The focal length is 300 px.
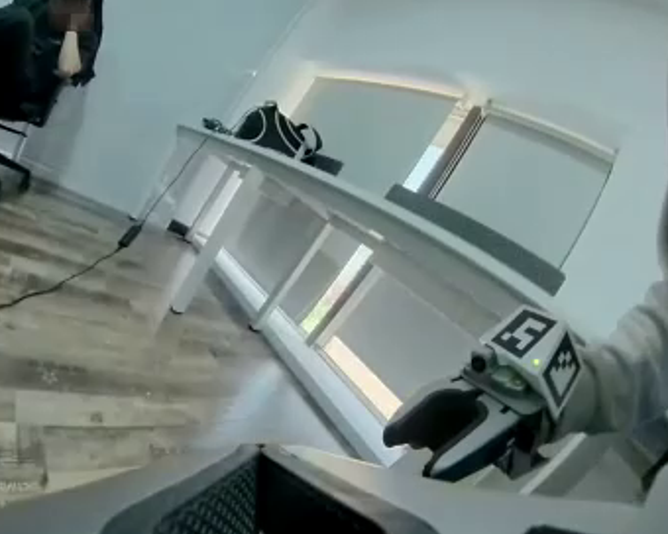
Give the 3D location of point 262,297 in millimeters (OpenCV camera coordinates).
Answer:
(-457, 193, 1855)

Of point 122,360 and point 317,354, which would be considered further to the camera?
point 317,354

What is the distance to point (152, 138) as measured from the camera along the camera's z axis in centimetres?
171.4

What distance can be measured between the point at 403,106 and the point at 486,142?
1.815 feet

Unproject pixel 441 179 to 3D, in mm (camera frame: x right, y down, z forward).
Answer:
(561, -454, 1550)

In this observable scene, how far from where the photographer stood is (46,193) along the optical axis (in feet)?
3.795

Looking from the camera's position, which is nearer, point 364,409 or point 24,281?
point 24,281

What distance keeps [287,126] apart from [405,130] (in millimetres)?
673

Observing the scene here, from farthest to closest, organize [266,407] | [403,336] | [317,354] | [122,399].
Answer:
[317,354] → [403,336] → [266,407] → [122,399]

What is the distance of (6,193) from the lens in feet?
2.838

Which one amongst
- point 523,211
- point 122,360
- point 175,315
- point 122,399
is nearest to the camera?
point 122,399

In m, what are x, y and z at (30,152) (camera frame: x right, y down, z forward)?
(-1.769, -0.796, 1.173)

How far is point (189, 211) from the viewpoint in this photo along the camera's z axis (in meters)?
2.167

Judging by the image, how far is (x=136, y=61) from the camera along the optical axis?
142.7cm

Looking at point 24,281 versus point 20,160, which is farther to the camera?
point 20,160

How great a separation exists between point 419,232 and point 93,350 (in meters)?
0.871

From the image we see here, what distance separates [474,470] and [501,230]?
1322 mm

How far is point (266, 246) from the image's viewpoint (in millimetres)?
2025

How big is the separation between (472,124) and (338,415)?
163.0cm

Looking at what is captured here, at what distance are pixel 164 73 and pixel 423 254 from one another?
2.013 metres

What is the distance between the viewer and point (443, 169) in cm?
156.0

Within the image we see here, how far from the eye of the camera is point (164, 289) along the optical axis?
1.219 m

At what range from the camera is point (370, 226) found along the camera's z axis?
2.402 ft
